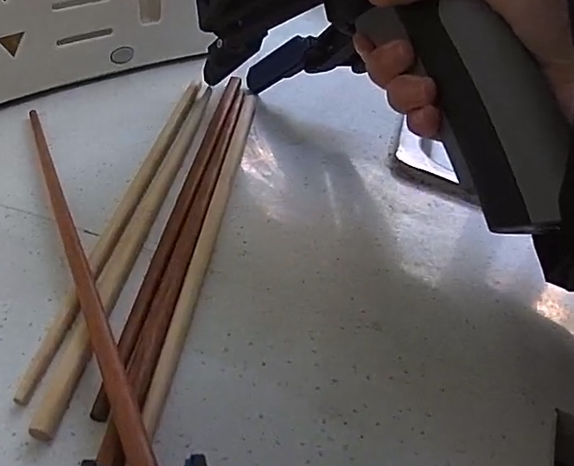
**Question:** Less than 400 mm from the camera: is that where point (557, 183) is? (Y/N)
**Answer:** Y

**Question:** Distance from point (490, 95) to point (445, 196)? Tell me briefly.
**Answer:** They're about 102 mm apart.

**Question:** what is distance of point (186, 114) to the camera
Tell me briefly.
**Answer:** Its depth is about 296 mm.

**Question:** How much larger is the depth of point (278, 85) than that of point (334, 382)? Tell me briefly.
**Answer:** By about 188 mm.

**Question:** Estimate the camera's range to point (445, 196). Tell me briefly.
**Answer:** Approximately 274 mm.

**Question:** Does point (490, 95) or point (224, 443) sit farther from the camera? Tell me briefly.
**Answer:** The farther one is point (490, 95).

